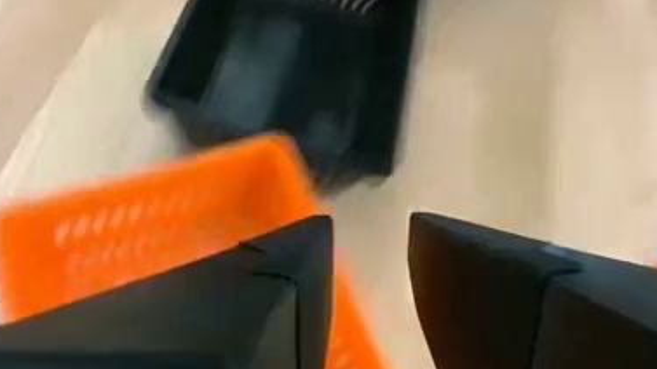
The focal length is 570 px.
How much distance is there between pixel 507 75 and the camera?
1.309ft

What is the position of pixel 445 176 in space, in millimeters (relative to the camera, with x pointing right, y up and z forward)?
(70, 5, 345)

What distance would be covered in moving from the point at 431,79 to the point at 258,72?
0.387 feet

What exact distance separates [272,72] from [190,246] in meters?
0.126

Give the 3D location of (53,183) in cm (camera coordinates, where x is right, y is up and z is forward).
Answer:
(-13.9, 0.1, 28.0)

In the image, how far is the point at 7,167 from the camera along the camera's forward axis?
278 mm

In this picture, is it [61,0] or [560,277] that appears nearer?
[560,277]

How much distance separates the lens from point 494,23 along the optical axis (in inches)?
16.51

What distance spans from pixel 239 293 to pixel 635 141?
413 millimetres

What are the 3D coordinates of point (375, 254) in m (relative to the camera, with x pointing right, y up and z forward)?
(0.025, -0.038, 0.308)

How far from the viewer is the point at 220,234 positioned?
10.96 inches

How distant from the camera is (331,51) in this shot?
364 millimetres

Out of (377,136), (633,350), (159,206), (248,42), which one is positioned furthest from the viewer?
(248,42)

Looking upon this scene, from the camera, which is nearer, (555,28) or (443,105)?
(443,105)

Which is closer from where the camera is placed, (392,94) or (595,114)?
(392,94)

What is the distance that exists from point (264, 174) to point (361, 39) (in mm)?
160

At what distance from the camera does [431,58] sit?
387 mm

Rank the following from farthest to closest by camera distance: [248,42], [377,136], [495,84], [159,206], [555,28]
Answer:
[555,28]
[495,84]
[248,42]
[377,136]
[159,206]

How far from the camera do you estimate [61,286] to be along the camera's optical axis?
0.817ft

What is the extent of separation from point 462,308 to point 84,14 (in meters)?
0.322

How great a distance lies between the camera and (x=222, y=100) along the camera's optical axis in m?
0.326

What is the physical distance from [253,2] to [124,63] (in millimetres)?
97

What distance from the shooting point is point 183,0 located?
35.4 centimetres
